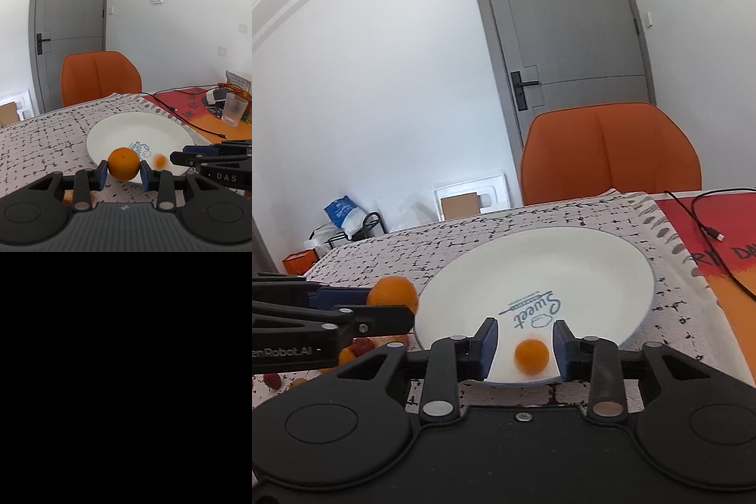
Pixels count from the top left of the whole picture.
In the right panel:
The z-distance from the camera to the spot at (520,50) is 1325 mm.
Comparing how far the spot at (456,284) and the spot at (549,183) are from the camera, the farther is the spot at (549,183).
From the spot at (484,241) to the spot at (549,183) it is 334 mm.
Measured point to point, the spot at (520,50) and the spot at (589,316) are 1606 mm apart.
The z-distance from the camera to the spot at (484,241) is 413 mm.
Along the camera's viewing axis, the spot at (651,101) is 1346 mm out.
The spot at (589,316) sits 230 mm from the camera.
